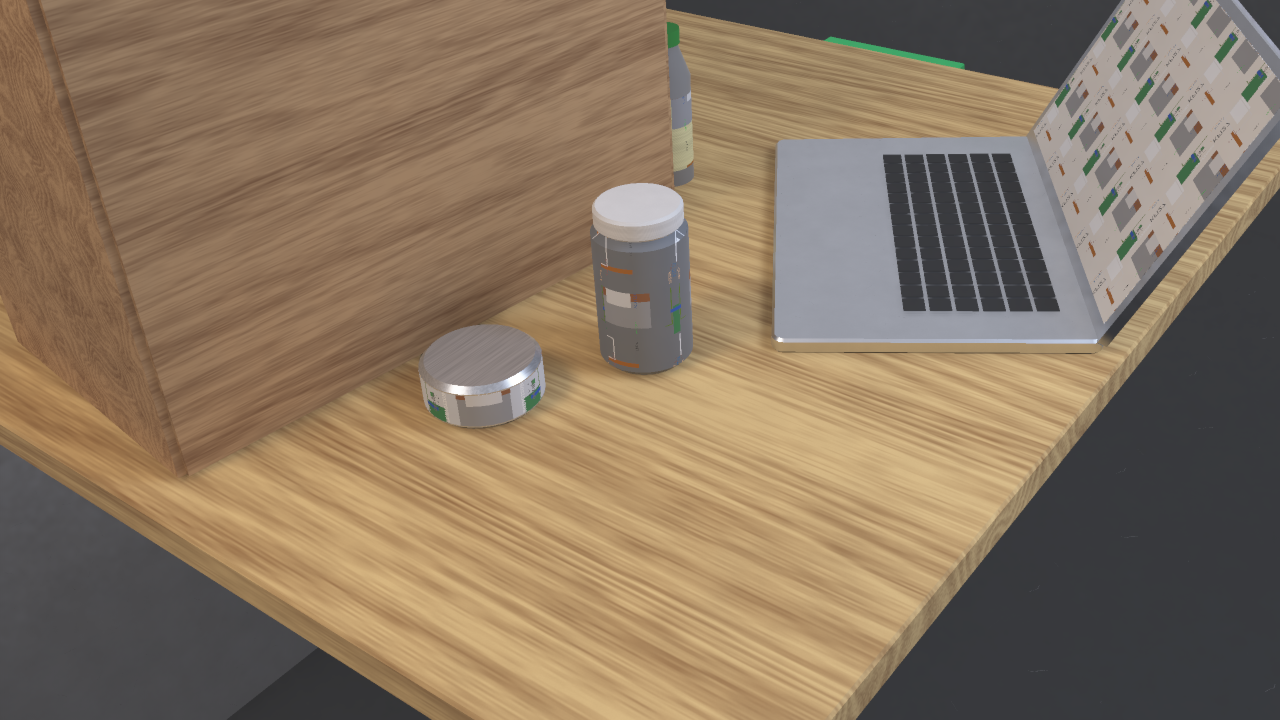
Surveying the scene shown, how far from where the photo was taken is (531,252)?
102.1cm

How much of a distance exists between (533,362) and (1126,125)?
496 millimetres

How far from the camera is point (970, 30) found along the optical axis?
155.61 inches

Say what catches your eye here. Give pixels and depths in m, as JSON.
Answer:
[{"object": "jar", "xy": [642, 278], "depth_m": 0.893}]

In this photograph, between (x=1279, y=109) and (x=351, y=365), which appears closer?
(x=1279, y=109)

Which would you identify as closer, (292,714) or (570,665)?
(570,665)

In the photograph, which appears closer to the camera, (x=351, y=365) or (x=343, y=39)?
(x=343, y=39)

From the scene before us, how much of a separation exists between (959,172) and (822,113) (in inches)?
7.69

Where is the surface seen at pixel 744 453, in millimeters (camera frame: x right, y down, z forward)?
(68, 61, 862)

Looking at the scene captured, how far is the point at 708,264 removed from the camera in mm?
1069

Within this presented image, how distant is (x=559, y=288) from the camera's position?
41.36 inches

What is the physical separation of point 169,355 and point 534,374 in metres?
0.233

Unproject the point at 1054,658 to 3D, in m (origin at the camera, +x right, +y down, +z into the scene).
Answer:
(0.590, 0.425, 1.894)

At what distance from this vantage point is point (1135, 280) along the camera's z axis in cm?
91.0

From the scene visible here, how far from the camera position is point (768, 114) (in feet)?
4.289

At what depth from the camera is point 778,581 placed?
0.762 meters

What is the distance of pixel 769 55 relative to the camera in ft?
4.714

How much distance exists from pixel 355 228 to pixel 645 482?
10.26 inches
